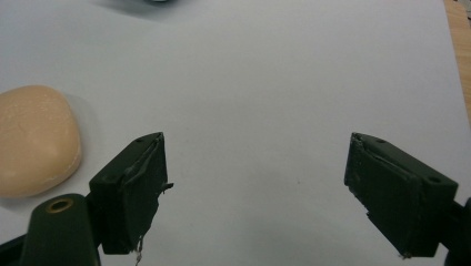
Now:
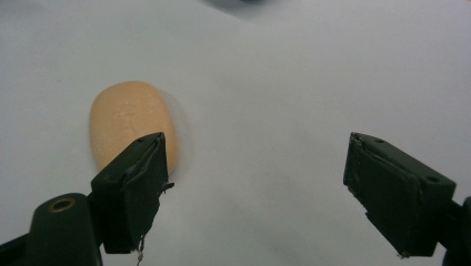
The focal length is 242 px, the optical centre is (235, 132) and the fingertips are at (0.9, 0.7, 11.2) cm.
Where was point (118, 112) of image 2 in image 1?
[5, 115]
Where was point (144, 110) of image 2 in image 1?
[38, 110]
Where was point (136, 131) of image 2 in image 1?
[24, 131]
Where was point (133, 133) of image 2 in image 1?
[22, 133]
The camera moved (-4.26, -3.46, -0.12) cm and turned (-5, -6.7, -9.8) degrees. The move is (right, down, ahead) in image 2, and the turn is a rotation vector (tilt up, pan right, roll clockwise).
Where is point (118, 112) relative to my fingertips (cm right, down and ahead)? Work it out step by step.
In image 1: (5, 115)
Lens distortion: small
Corrected for the turn = (5, 115) rotated by (5, 6.7, 9.8) degrees = (58, 63)
Disparity in x = 58 - 118 = -60 px
Pixels from centre = 58 - 235 = -177 px
Depth = (focal length × move right - pixels from centre × move ahead) / disparity = (242 × (-4.26) - (-177) × (-0.12)) / (-60) = (-1030.92 - 21.24) / (-60) = -1052.16 / (-60) = 17.5 cm
Right of the camera = (x - centre x) × depth / focal length = (118 - 235) × 17.5 / 242 = -8.5 cm
Down from the camera = (y - centre y) × depth / focal length = (112 - 132) × 17.5 / 242 = -1.4 cm
From the fingertips = (right, down, depth) - fingertips = (-8.5, -1.4, 17.5) - (0.9, 0.7, 11.2) = (-9.4, -2.1, 6.3) cm
Between the fingers? no
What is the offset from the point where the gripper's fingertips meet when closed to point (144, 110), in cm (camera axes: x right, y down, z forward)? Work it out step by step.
In image 1: (38, 110)
Lens distortion: small
Corrected for the turn = (38, 110) rotated by (5, 6.7, 9.8) degrees = (86, 62)
Disparity in x = 86 - 144 = -58 px
Pixels from centre = 86 - 235 = -149 px
Depth = (focal length × move right - pixels from centre × move ahead) / disparity = (242 × (-4.26) - (-149) × (-0.12)) / (-58) = (-1030.92 - 17.88) / (-58) = -1048.8 / (-58) = 18.1 cm
Right of the camera = (x - centre x) × depth / focal length = (144 - 235) × 18.1 / 242 = -6.8 cm
Down from the camera = (y - centre y) × depth / focal length = (110 - 132) × 18.1 / 242 = -1.6 cm
From the fingertips = (right, down, depth) - fingertips = (-6.8, -1.6, 18.1) - (0.9, 0.7, 11.2) = (-7.7, -2.3, 6.9) cm
Between the fingers? no
